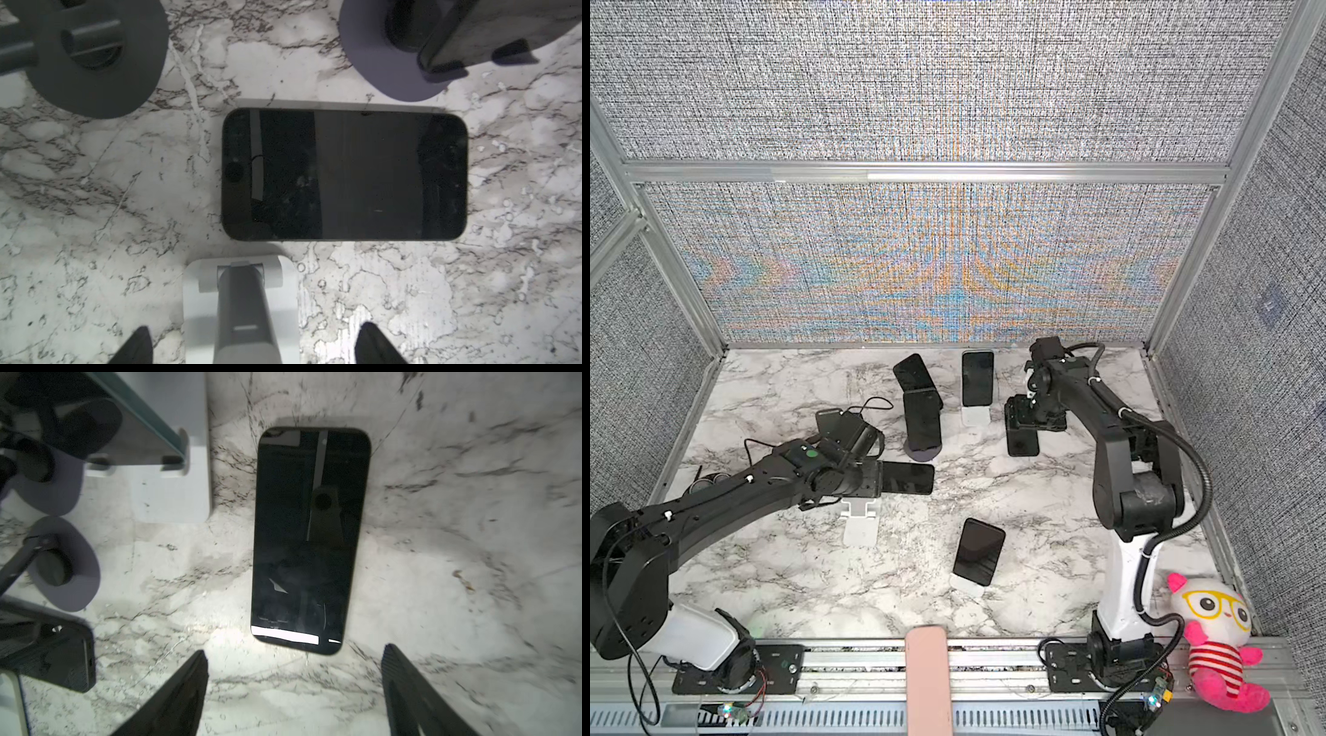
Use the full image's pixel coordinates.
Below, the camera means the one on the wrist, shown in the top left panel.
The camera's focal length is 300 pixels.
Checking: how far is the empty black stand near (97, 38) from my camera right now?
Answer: Approximately 11.4 centimeters.
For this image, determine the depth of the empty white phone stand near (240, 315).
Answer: It's roughly 11.4 centimeters from the lens.
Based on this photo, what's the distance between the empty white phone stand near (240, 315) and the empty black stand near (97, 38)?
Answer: It comes to 12.2 centimeters.
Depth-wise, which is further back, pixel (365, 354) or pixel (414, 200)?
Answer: Probably pixel (414, 200).
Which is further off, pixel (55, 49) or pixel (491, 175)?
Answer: Pixel (491, 175) sits farther back.
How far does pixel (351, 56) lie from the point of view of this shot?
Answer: 18.7 centimeters from the camera.
